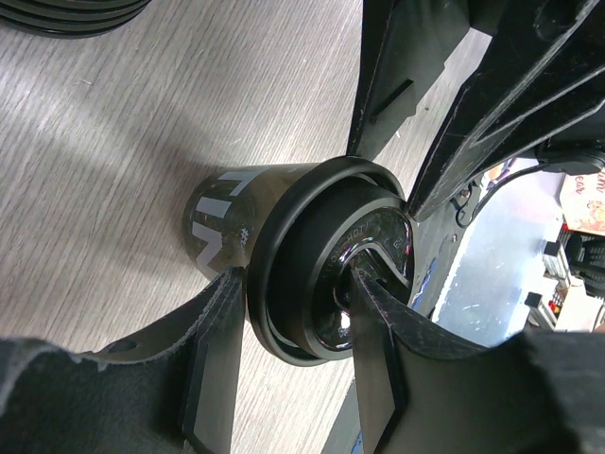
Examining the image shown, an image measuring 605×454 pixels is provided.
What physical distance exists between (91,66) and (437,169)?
151mm

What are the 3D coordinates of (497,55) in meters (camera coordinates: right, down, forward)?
(0.053, -0.048, 0.101)

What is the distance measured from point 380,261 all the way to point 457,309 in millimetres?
409

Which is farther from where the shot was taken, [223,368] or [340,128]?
[340,128]

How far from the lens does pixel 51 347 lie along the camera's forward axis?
0.037 meters

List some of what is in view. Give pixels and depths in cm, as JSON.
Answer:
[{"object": "cup lid", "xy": [294, 266], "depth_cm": 12.6}]

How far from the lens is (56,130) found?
0.512ft

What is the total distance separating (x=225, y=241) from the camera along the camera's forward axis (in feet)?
0.520

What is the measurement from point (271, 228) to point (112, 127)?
0.101 meters

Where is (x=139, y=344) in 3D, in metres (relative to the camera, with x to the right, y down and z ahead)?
(-0.031, 0.022, 0.071)

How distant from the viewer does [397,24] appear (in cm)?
12.4

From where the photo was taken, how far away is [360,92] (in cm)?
14.3

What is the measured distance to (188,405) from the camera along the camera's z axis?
0.071 m

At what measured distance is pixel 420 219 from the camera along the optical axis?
0.149 m

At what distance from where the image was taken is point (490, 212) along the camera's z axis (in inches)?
20.20

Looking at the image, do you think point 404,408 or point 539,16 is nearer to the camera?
point 404,408

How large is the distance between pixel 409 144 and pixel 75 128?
27.1 cm

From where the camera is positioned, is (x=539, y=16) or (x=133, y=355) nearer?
(x=133, y=355)
